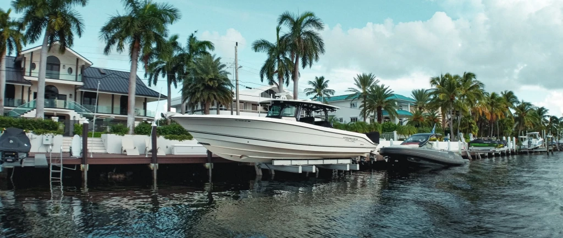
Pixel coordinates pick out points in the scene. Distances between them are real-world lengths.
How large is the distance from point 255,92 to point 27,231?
141 ft

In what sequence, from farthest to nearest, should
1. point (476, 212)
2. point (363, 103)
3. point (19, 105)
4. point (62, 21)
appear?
point (363, 103), point (19, 105), point (62, 21), point (476, 212)

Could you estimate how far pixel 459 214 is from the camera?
10508 mm

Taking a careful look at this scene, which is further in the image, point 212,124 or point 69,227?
point 212,124

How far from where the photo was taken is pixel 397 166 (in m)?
23.6

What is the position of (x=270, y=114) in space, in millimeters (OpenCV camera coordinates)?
(-476, -174, 16266)

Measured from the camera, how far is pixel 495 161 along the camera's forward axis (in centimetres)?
3350

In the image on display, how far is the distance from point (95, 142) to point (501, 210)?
1988 centimetres

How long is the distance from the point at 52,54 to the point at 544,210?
38439 mm

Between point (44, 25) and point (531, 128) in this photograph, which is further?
point (531, 128)

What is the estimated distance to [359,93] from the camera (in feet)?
148

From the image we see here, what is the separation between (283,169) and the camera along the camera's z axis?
55.6 feet

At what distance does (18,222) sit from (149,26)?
1789 centimetres

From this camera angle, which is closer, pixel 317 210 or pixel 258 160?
pixel 317 210

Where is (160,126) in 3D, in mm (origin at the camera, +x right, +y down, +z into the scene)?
(-7697, 506, 24453)

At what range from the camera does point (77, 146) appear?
15.8 m

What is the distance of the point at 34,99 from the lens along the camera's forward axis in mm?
30203

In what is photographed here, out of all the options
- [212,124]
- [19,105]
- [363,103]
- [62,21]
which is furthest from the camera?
[363,103]

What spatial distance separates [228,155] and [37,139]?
11205 mm

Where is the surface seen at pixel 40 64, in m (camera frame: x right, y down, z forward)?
(-15.81, -3.55, 25.25)

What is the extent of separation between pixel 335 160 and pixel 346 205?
634 cm

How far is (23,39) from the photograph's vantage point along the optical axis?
2538 cm

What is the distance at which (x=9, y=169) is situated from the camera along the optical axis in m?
15.7
